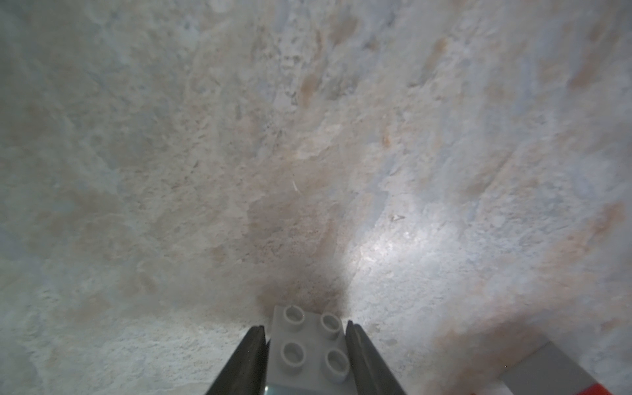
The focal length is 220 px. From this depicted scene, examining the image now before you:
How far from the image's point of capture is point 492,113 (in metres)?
0.07

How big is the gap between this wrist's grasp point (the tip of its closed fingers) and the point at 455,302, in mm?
66

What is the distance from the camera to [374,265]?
8.7 cm

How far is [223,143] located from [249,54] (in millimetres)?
24

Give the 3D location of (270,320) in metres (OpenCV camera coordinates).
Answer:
(-0.015, 0.045, 0.094)

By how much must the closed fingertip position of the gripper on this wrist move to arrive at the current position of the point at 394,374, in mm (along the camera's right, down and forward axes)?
(44, 29, 16)

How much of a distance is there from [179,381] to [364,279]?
3.91 inches

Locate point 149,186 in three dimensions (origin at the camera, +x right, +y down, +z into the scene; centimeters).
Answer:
(-5.1, -0.7, 7.2)

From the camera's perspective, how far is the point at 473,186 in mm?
79

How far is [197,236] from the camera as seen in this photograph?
0.260 ft

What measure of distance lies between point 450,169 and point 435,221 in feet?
0.06

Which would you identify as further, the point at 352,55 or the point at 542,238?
the point at 542,238

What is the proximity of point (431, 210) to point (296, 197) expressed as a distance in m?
0.05

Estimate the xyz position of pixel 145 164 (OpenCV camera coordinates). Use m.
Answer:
(-0.051, -0.013, 0.070)

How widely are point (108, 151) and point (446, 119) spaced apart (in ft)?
0.35

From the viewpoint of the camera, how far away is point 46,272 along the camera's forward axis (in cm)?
8.1

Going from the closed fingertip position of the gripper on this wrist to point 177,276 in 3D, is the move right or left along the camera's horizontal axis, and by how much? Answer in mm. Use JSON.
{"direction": "left", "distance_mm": 49}

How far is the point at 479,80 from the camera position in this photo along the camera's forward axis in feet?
0.22

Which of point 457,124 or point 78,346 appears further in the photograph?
point 78,346

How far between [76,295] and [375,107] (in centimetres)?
12.7

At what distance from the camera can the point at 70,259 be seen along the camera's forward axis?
0.08 meters

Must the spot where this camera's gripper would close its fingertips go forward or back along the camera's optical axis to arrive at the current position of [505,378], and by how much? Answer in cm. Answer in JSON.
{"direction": "forward", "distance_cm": 2.2}

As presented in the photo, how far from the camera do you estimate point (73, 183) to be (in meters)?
0.07

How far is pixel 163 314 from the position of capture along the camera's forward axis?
90 mm

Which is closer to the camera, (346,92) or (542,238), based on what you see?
(346,92)
